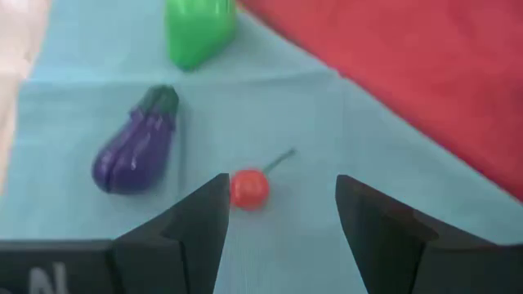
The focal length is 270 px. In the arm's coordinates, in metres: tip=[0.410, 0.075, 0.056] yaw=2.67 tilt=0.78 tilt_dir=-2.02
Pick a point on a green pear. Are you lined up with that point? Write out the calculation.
Green pear: at (198, 28)
Going straight down, the gripper lands at: (279, 215)
Gap right in the image ≈ -0.054 m
Gap up in the image ≈ 0.117 m
Image right, in the arm's axes = (cos(yaw), sin(yaw)) = (cos(2.67), sin(2.67)) = (-0.891, 0.454)
Image up, in the arm's axes = (-sin(yaw), cos(yaw)) = (-0.454, -0.891)
Move = gap right · image right + gap up · image up = -0.054 · (-0.891, 0.454) + 0.117 · (-0.454, -0.891) = (-0.005, -0.129) m
New position = tip + move = (0.410, 0.075) + (-0.005, -0.129) = (0.405, -0.054) m
Length of the move = √((-0.005)² + (-0.129)²) = 0.129 m
Lined up (within 0.02 m)? 0.129 ≥ 0.02, so no
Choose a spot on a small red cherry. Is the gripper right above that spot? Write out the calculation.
Small red cherry: at (249, 189)
Going straight down, the gripper lands at: (279, 215)
Gap right in the image ≈ -0.018 m
Gap up in the image ≈ 0.011 m
Image right, in the arm's axes = (cos(yaw), sin(yaw)) = (cos(2.67), sin(2.67)) = (-0.891, 0.454)
Image up, in the arm's axes = (-sin(yaw), cos(yaw)) = (-0.454, -0.891)
Move = gap right · image right + gap up · image up = -0.018 · (-0.891, 0.454) + 0.011 · (-0.454, -0.891) = (0.011, -0.018) m
New position = tip + move = (0.410, 0.075) + (0.011, -0.018) = (0.421, 0.057) m
Length of the move = √(0.011² + (-0.018)²) = 0.021 m
Lined up (within 0.02 m)? 0.021 ≥ 0.02, so no
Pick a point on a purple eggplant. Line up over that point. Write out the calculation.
Purple eggplant: at (137, 144)
Going straight down, the gripper lands at: (279, 215)
Gap right in the image ≈ -0.081 m
Gap up in the image ≈ 0.033 m
Image right, in the arm's axes = (cos(yaw), sin(yaw)) = (cos(2.67), sin(2.67)) = (-0.891, 0.454)
Image up, in the arm's axes = (-sin(yaw), cos(yaw)) = (-0.454, -0.891)
Move = gap right · image right + gap up · image up = -0.081 · (-0.891, 0.454) + 0.033 · (-0.454, -0.891) = (0.057, -0.066) m
New position = tip + move = (0.410, 0.075) + (0.057, -0.066) = (0.467, 0.009) m
Length of the move = √(0.057² + (-0.066)²) = 0.087 m
Lined up already (within 0.02 m)? 0.087 ≥ 0.02, so no
